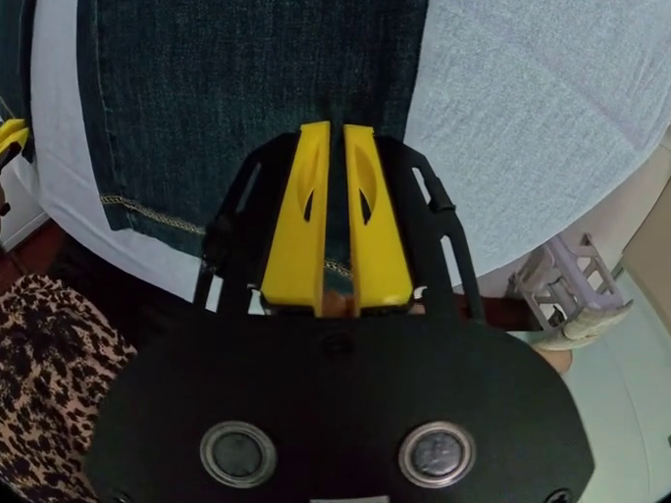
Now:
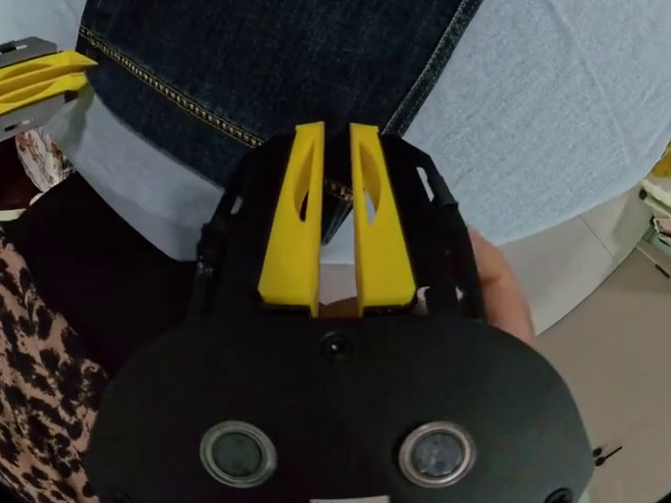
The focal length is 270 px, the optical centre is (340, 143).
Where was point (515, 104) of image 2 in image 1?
[489, 156]
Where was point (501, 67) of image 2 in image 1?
[464, 131]
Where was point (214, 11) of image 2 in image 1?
[202, 171]
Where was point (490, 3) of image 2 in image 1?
[433, 75]
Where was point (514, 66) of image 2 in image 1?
[477, 124]
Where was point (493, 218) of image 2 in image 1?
[499, 244]
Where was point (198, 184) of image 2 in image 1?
hidden
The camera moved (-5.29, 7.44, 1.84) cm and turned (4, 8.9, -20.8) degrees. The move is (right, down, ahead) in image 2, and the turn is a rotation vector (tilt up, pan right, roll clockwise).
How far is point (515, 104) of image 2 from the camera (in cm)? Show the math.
Match in image 1: (489, 156)
Lens distortion: too large to triangulate
Depth ~ 15.3 cm
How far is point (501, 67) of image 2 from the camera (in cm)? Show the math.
Match in image 1: (464, 131)
Lens distortion: too large to triangulate
Depth ~ 14.8 cm
